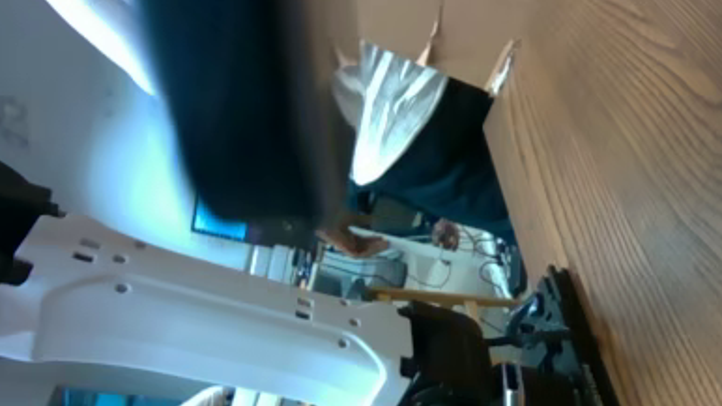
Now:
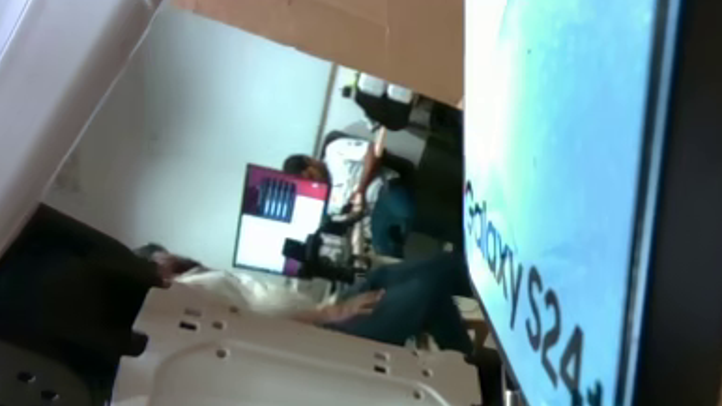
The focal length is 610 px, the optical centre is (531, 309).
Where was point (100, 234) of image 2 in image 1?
out of view
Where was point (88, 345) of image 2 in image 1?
out of view
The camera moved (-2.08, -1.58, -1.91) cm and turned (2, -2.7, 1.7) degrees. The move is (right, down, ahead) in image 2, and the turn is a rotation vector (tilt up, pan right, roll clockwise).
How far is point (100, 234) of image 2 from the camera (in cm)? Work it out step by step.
Match in image 1: out of view, so can't triangulate
Depth ≈ 31.5 cm
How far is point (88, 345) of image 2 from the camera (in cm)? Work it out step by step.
Match in image 1: out of view, so can't triangulate
Depth ≈ 28.3 cm
